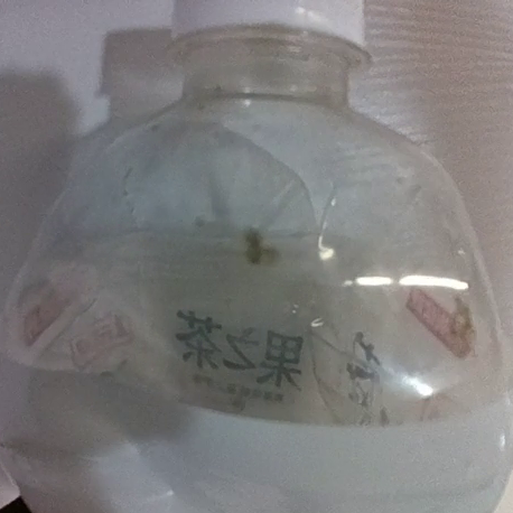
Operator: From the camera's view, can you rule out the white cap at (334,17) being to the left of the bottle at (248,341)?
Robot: Yes.
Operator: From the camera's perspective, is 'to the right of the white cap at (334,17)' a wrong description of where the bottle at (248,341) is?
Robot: Yes.
